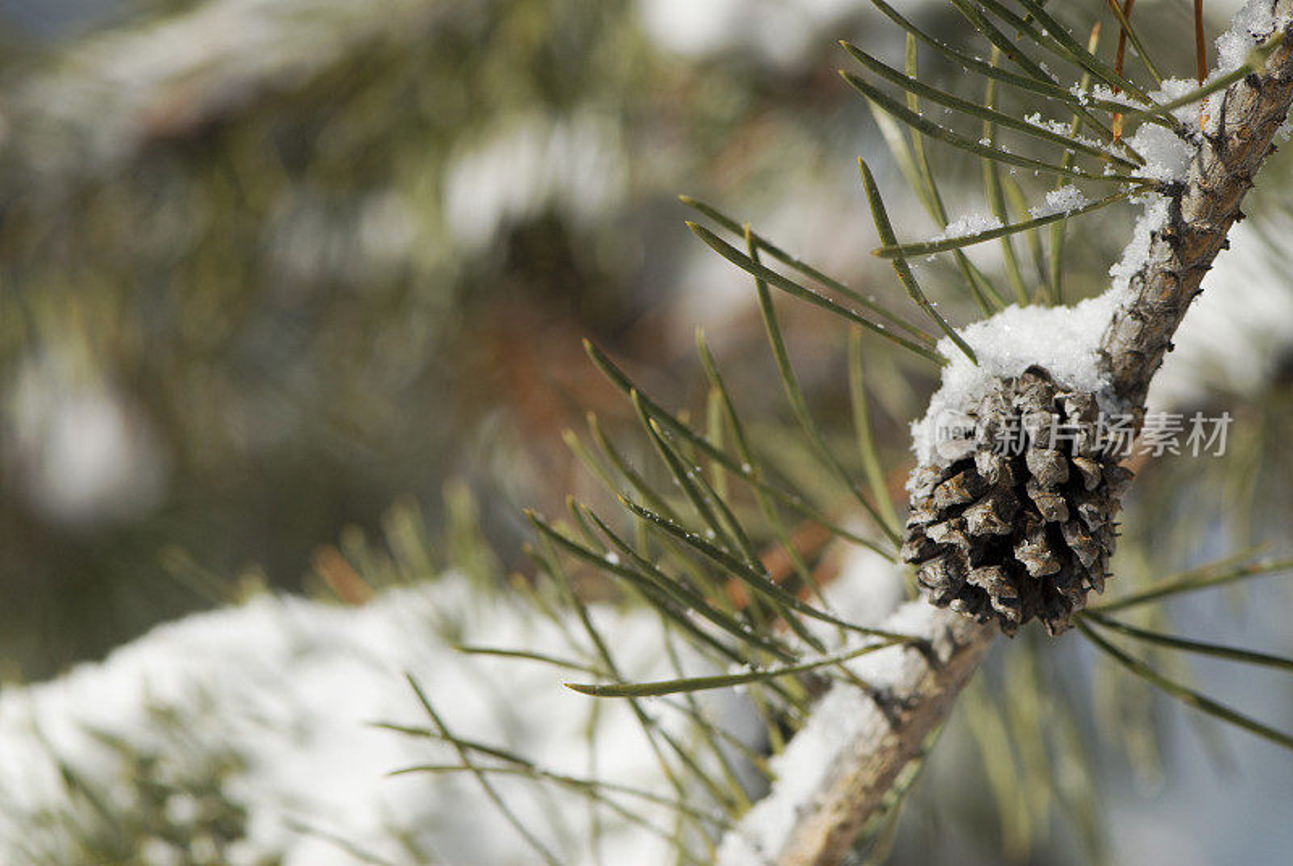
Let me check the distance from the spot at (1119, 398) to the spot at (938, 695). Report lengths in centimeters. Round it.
Roughly 6 cm.
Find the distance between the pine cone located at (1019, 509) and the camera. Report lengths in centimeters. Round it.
That's 25 cm.
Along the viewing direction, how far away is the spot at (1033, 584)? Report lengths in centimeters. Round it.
Depth: 25 cm.
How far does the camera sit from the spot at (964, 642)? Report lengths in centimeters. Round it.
Approximately 27 cm.
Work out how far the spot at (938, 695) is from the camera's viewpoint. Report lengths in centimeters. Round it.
Estimated at 27 cm.
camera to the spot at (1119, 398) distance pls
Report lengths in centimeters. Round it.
Approximately 25 cm.
